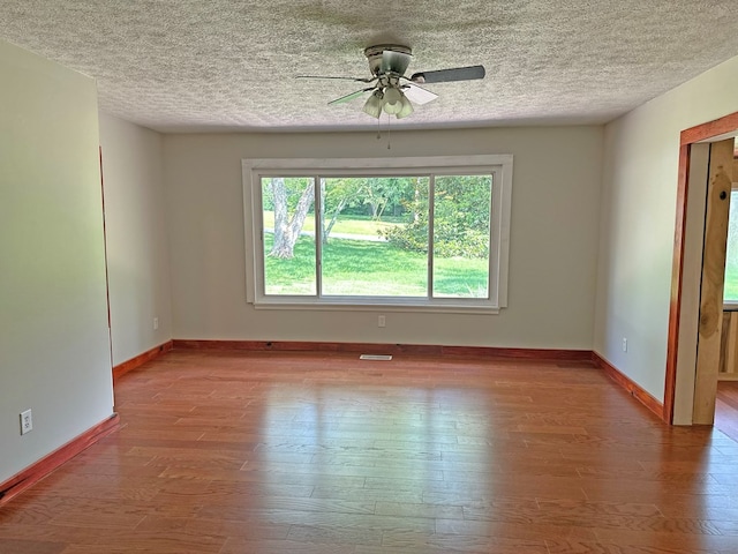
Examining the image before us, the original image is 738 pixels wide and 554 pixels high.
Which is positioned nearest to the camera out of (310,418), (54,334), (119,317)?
(54,334)

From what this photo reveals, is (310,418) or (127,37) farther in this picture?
(310,418)

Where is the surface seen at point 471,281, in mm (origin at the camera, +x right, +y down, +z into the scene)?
(1085, 43, 4953)

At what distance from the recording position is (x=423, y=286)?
16.5ft

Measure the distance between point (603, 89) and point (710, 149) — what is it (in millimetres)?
798

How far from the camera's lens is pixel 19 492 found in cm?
242

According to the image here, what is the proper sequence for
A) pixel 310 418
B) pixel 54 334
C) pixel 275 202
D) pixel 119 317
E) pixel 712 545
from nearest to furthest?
1. pixel 712 545
2. pixel 54 334
3. pixel 310 418
4. pixel 119 317
5. pixel 275 202

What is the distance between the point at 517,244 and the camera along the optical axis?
4.77m

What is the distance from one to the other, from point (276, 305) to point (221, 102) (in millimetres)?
2257

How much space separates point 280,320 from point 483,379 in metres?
2.25

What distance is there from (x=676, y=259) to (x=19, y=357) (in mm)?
4069

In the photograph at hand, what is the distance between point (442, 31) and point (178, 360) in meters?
4.00

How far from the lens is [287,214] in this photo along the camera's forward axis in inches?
199

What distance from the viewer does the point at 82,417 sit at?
2.91 metres

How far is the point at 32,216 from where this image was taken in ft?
8.22

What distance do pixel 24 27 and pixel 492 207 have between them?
12.8 ft

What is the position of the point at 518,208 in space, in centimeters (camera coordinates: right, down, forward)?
(151, -70, 473)

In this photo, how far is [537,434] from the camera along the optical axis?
311 cm

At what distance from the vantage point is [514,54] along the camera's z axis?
2566 mm

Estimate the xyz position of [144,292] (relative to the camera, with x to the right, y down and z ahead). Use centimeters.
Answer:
(-225, 16, 467)

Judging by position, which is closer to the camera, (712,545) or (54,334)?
(712,545)

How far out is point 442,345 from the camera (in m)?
5.02

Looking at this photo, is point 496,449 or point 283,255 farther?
point 283,255
